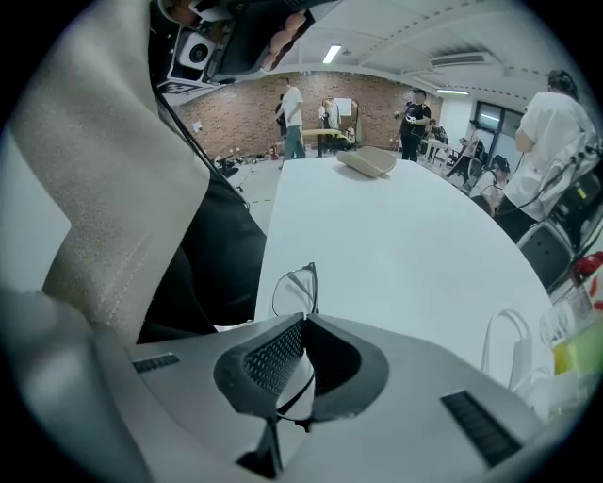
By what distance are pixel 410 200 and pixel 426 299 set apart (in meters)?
0.24

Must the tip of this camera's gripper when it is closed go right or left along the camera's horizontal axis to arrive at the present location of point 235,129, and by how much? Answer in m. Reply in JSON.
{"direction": "left", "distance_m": 2.173}

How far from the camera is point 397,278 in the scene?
15.6 cm

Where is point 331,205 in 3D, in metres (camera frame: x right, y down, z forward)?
(0.054, -0.080, 0.278)

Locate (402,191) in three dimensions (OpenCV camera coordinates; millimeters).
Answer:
(249, -135, 309)

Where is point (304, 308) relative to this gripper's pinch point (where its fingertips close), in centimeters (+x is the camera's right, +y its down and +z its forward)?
(0.8, 1.6, 4.0)

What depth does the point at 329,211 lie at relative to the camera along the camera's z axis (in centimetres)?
26.2

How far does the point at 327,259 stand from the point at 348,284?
4.3cm

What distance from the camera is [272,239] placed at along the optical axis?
222 mm

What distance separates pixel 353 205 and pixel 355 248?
118 mm

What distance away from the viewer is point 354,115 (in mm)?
3246

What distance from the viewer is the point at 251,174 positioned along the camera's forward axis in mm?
2864

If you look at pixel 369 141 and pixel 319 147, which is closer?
pixel 319 147

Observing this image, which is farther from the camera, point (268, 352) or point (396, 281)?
point (396, 281)

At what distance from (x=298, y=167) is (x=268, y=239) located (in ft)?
1.18

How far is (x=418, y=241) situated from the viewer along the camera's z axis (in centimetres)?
19.5

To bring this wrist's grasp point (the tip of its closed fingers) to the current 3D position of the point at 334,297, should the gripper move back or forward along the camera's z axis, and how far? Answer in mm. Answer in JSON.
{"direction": "forward", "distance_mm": 44}

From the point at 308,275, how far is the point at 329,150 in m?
4.58

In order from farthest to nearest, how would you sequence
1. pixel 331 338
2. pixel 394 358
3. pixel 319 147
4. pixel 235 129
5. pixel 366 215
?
pixel 235 129 → pixel 319 147 → pixel 366 215 → pixel 331 338 → pixel 394 358

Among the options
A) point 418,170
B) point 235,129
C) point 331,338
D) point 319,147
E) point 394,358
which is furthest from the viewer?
point 235,129

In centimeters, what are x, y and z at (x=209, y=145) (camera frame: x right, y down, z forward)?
(-314.5, -330.9, 369.0)

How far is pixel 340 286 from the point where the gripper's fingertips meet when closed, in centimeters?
7.2

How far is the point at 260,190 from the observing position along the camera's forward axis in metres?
2.18

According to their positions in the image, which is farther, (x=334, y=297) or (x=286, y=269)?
(x=286, y=269)

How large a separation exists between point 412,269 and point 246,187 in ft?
8.87

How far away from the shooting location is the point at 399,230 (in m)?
0.21

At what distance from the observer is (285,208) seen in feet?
0.93
